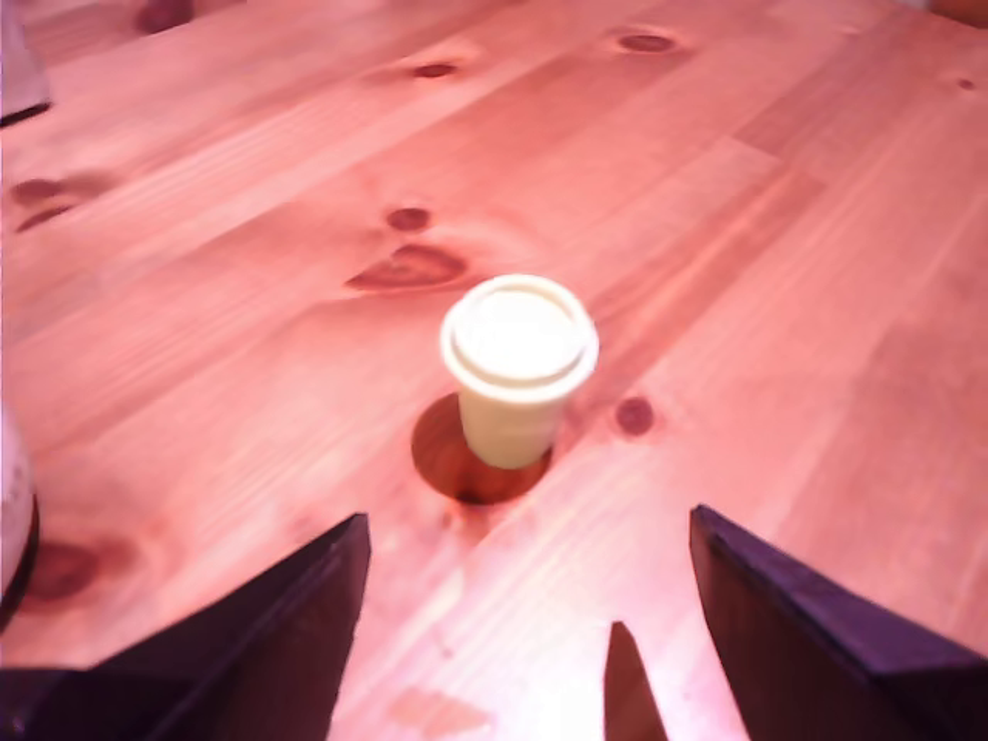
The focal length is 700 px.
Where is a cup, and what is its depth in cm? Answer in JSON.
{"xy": [519, 346], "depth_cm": 15.7}
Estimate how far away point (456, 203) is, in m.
0.26
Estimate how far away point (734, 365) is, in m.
0.21
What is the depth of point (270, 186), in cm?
25.6
